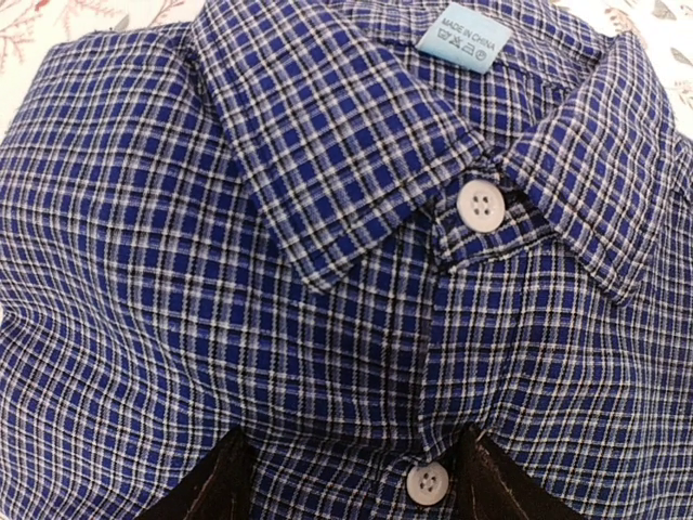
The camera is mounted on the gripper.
> With the wrist camera held in place, toward which side should the light blue label be moved to centre it horizontally in the image?
left
> If the light blue label stays put, which way does the shirt at 239,246 go to reach it, right or left?
right
> Is the collar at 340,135 found to the left or right of the light blue label in this wrist-cam image?
left
> Should the gripper go down or up in the frame to widen its gap from the light blue label?
down
> Which way in the image, up or down, should the robot move the light blue label to put it at the shirt at 239,246?
down
> Should the gripper move down or up in the image if it needs to back off from the collar?
down
> So if the arm pushes the gripper 0.03 m forward, do the fingertips end up past the shirt at 239,246 or not? Answer yes or no.
yes
